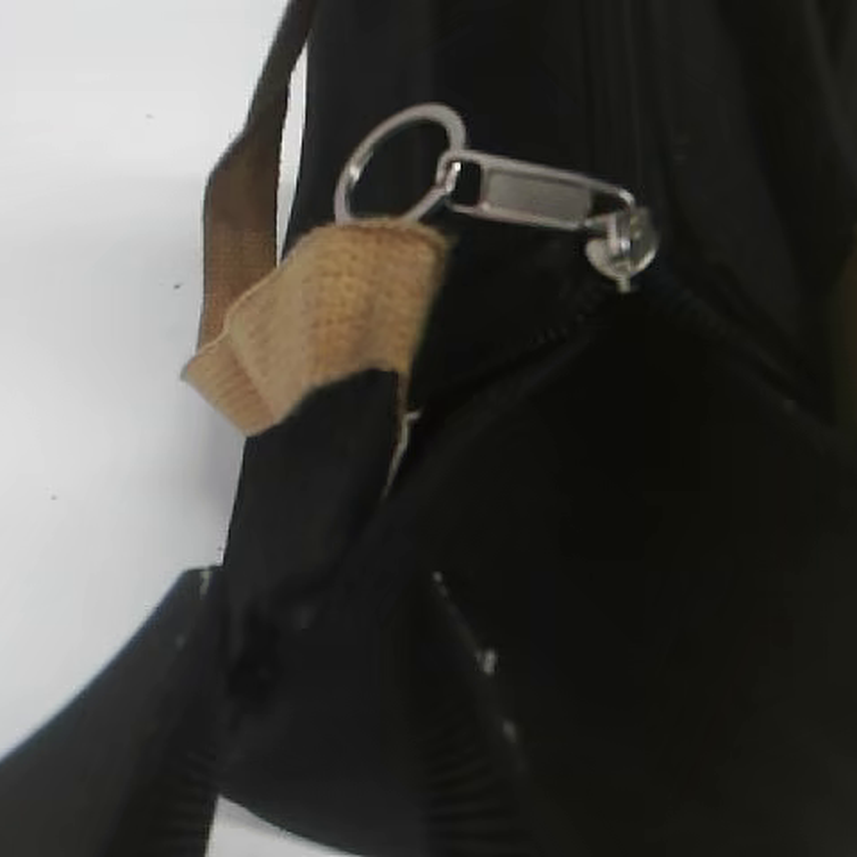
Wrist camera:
Input: Is the gripper to the left of the bag at x=466, y=688 in the image?
Output: yep
Input: How far does the bag at x=466, y=688 lie from the point of view of this shot? Roughly is fine.
Output: 9 cm or so.
